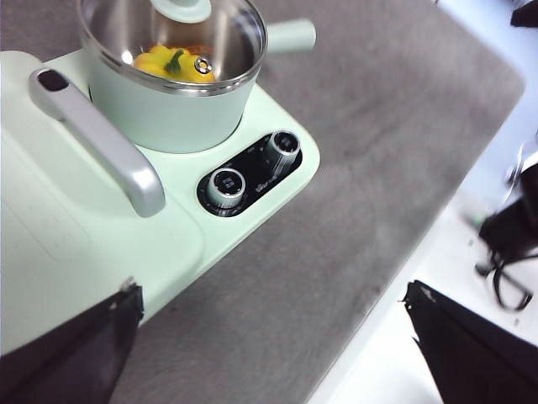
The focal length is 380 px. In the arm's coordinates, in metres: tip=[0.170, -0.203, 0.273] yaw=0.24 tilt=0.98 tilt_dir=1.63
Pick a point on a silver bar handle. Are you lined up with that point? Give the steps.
Silver bar handle: pixel (101, 139)
Spot straight below the gripper: (200, 402)
Offset right in the image ≈ -0.101 m
Offset up in the image ≈ 0.150 m
Image right, in the arm's axes = (cos(yaw), sin(yaw)) = (cos(0.24), sin(0.24)) = (0.971, 0.238)
Image up, in the arm's axes = (-sin(yaw), cos(yaw)) = (-0.238, 0.971)
Move = offset right × image right + offset up × image up = -0.101 × (0.971, 0.238) + 0.150 × (-0.238, 0.971) = (-0.134, 0.122) m
New position = tip + move = (0.170, -0.203) + (-0.134, 0.122) = (0.036, -0.081) m
Length of the move = √((-0.134)² + 0.122²) = 0.181 m
Lined up (within 0.02 m)? 0.181 ≥ 0.02, so no
